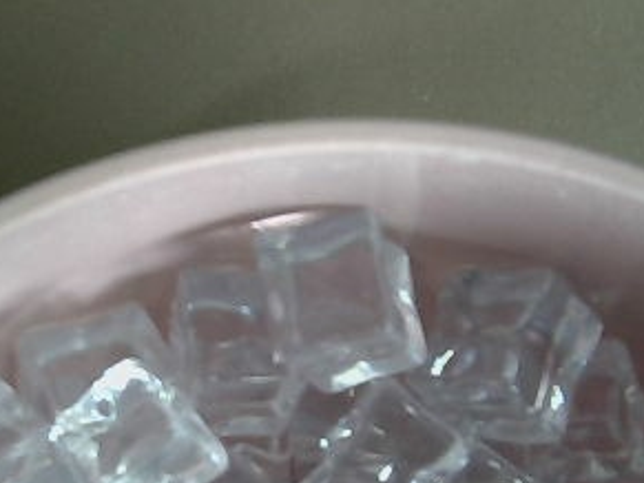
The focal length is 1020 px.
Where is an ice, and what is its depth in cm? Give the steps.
Location: (337, 280)
Edge pixels: (321, 215), (362, 381)
Size in pixels = sqrt((362 - 321)^2 + (381 - 215)^2) = 171 px
Physical size ≈ 2.8 cm
Depth = focal length * physical size / size in pixels = 1020 * 2.8 / 171 = 16.7 cm
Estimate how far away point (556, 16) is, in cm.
20.9
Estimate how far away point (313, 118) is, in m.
0.215
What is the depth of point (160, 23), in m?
0.210
